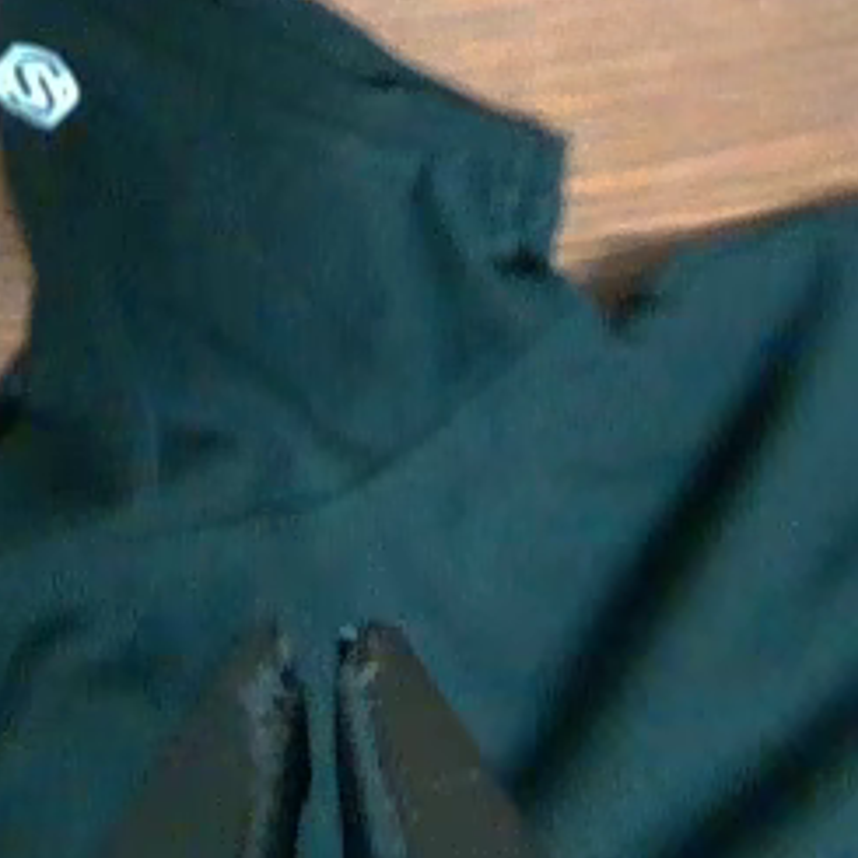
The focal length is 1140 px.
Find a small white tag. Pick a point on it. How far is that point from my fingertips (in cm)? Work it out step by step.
Where the fingertips would meet: at (310, 681), depth ≈ 9.5 cm
Small white tag: at (26, 78), depth ≈ 26.7 cm
Ahead = object depth − fingertip depth = 26.7 − 9.5 = 17.2 cm
Right of the fingertips ≈ -6.8 cm
Down from the fingertips ≈ -8.1 cm
Straight-line distance = √(ahead² + right² + down²) = √(17.2² + (-6.8)² + (-8.1)²) = 20.2 cm
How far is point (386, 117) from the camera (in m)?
0.281
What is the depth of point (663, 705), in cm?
26.6
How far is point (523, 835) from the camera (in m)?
0.061
